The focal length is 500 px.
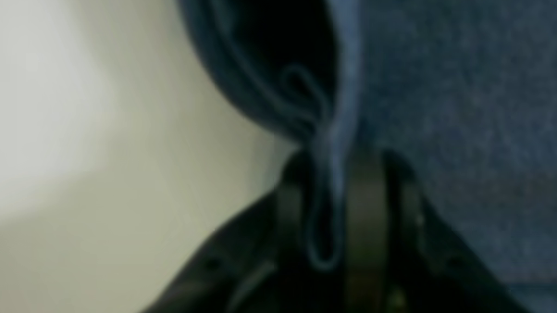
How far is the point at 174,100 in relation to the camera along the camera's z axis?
125 millimetres

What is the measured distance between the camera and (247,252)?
0.296 feet

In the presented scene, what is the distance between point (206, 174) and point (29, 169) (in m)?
0.043

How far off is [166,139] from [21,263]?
4.8cm

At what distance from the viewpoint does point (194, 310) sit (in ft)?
0.241

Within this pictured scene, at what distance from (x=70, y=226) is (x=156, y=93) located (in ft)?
0.127

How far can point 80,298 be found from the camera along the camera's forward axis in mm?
128

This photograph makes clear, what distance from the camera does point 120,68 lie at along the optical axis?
4.99 inches

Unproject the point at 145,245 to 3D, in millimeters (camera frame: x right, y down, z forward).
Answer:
(-32, 22, 125)

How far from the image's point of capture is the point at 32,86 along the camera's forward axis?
13.0cm

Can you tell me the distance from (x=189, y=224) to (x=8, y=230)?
0.045 meters

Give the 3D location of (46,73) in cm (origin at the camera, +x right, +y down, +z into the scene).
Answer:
(-5.4, -1.9, 12.9)

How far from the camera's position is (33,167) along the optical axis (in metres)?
0.130

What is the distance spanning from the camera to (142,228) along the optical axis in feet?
0.411

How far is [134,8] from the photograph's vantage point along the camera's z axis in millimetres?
126

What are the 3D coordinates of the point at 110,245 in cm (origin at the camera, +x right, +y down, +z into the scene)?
(-4.0, 2.2, 12.6)
